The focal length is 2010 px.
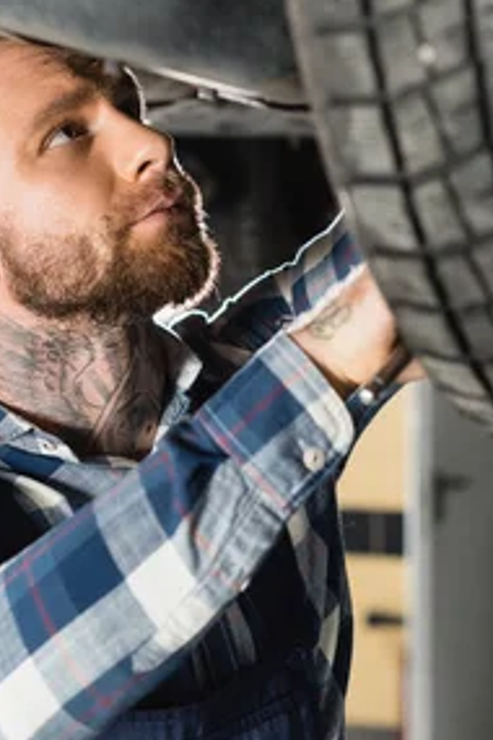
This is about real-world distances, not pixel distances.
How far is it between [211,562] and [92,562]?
55 millimetres

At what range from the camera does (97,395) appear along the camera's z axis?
1.27m

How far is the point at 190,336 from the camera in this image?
139 cm

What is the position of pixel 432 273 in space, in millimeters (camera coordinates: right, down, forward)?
(72, -37, 780)

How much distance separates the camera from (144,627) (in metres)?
0.89

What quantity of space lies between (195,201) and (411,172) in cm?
44

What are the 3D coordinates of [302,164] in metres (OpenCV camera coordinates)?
(0.06, -0.23, 2.26)

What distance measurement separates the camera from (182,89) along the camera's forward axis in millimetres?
1522

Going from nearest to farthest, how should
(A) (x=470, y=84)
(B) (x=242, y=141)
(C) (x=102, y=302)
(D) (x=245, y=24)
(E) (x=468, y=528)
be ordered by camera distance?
(A) (x=470, y=84) → (D) (x=245, y=24) → (C) (x=102, y=302) → (B) (x=242, y=141) → (E) (x=468, y=528)

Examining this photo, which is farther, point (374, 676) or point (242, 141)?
point (374, 676)

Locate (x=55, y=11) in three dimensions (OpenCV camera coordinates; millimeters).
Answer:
(-85, -160, 896)

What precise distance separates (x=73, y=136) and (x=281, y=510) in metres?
0.38

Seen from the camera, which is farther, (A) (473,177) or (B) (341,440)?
(B) (341,440)

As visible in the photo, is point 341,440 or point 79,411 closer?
point 341,440

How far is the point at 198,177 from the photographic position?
2211mm

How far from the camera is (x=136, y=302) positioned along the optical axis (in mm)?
1171

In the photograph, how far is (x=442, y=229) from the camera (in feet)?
2.50

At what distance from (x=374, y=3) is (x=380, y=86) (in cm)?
3

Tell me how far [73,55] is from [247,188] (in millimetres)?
1013

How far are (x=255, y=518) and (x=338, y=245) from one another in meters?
0.43

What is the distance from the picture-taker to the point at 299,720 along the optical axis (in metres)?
1.21

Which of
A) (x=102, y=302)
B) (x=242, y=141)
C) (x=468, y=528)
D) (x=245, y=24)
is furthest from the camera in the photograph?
(x=468, y=528)

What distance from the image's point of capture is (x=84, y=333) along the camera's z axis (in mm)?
1224
